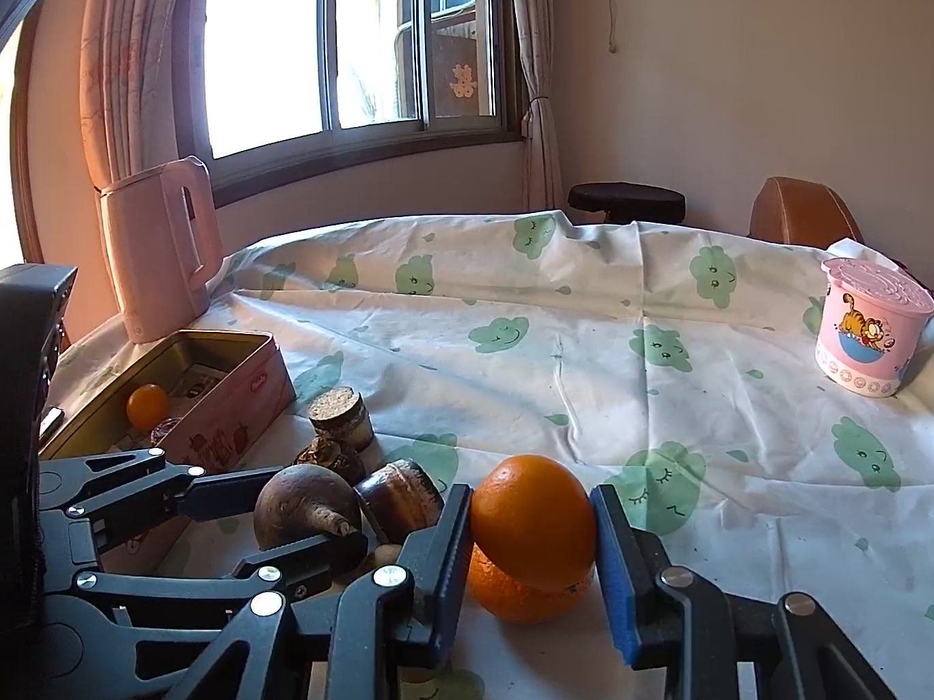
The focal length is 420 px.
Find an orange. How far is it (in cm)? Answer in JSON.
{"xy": [533, 522], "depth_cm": 10.0}
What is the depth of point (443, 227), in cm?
40.9
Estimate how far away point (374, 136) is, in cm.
136.2
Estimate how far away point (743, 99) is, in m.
1.62
